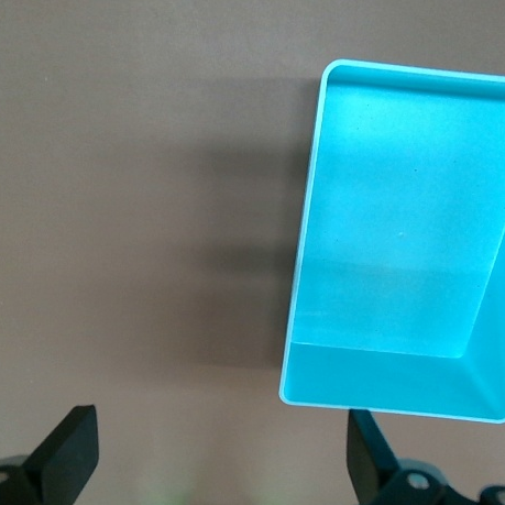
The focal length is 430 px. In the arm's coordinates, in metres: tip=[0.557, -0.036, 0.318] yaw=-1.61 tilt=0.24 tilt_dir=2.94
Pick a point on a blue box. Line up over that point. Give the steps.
Blue box: pixel (453, 194)
Where the gripper would land: (253, 215)
Gap right in the picture ≈ 0.213 m
Gap up in the picture ≈ 0.023 m
Picture right, in the arm's axes = (cos(yaw), sin(yaw)) = (cos(-1.61), sin(-1.61)) = (-0.039, -0.999)
Picture up, in the arm's axes = (-sin(yaw), cos(yaw)) = (0.999, -0.039)
Move = gap right × picture right + gap up × picture up = 0.213 × (-0.039, -0.999) + 0.023 × (0.999, -0.039) = (0.015, -0.214) m
Target = tip + move = (0.557, -0.036) + (0.015, -0.214) = (0.572, -0.250) m
Length of the move = √(0.015² + (-0.214)²) = 0.215 m
Lined up already (within 0.02 m)? 0.215 ≥ 0.02, so no
